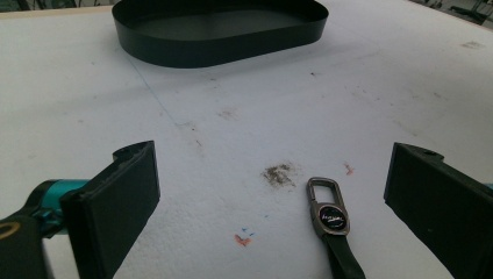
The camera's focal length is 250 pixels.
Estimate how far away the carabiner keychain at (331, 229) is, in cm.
14.4
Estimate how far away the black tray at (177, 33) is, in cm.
31.3
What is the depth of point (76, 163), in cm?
16.5
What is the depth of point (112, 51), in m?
0.272
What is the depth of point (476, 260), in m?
0.062
